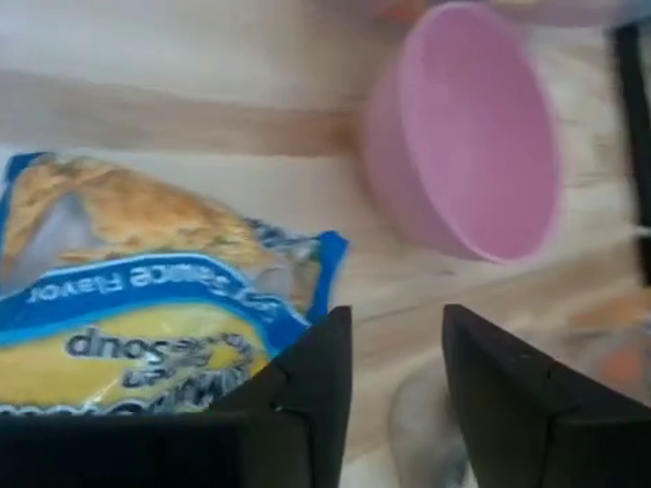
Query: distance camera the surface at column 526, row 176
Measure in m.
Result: approximately 0.29 m
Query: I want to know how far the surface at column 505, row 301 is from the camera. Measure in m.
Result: approximately 0.36 m
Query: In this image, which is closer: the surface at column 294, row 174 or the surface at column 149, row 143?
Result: the surface at column 149, row 143
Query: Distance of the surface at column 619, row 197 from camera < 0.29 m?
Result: no
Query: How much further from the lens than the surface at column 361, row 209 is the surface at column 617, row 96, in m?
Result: approximately 0.30 m
